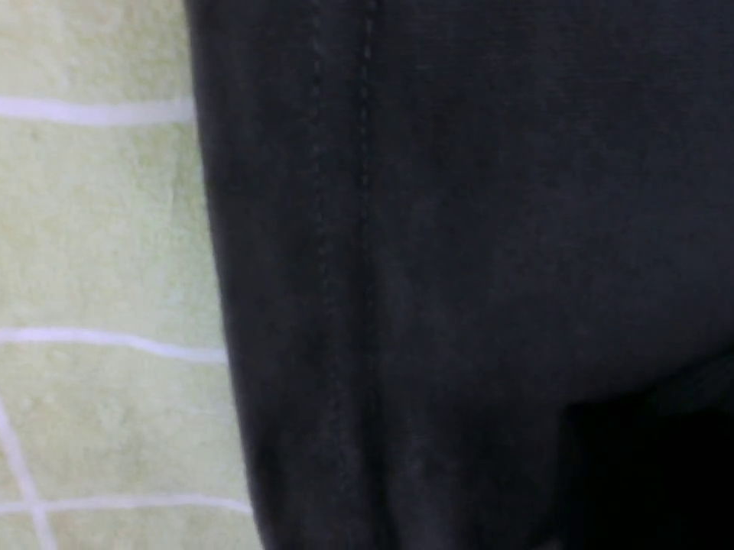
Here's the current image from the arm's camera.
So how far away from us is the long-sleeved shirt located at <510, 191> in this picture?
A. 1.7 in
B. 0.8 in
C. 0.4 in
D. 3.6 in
D
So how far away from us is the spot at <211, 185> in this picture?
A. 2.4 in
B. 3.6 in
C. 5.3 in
B
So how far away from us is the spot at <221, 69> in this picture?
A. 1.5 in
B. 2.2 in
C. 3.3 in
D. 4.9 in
C
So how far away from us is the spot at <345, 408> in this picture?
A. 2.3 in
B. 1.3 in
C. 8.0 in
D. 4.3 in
D
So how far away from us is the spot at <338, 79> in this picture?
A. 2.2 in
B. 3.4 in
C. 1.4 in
B
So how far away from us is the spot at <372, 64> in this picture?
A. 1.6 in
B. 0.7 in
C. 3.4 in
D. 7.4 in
C
